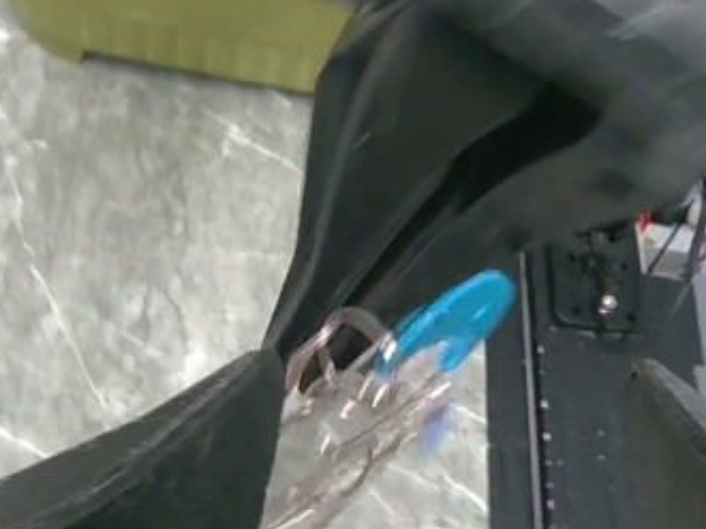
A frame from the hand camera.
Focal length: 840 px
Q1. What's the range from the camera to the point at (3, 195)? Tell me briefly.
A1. The camera is separated from the point at (3, 195) by 513 mm.

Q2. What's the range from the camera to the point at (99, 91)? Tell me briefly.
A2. The camera is separated from the point at (99, 91) by 563 mm.

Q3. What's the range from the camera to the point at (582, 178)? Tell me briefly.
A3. The camera is separated from the point at (582, 178) by 130 mm.

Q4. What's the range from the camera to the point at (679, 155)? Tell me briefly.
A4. The camera is separated from the point at (679, 155) by 119 mm.

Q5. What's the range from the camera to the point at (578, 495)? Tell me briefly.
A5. The camera is separated from the point at (578, 495) by 484 mm.

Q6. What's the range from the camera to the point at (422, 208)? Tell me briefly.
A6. The camera is separated from the point at (422, 208) by 157 mm.

